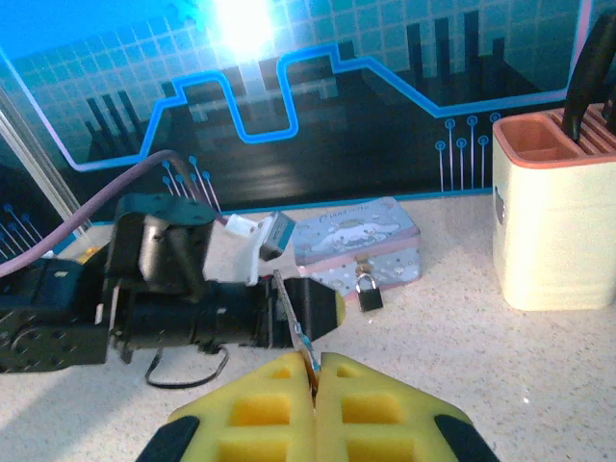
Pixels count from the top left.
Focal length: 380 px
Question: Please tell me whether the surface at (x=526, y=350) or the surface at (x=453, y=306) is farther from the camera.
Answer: The surface at (x=453, y=306)

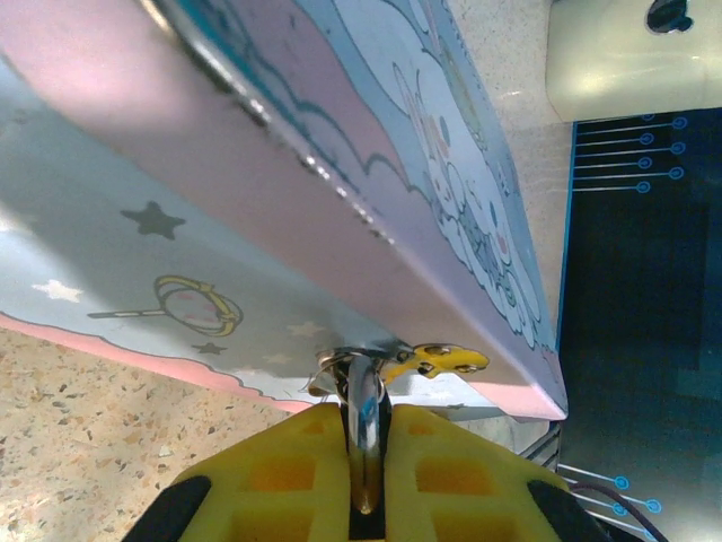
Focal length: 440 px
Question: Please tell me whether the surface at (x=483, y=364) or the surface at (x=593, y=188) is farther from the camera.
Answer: The surface at (x=593, y=188)

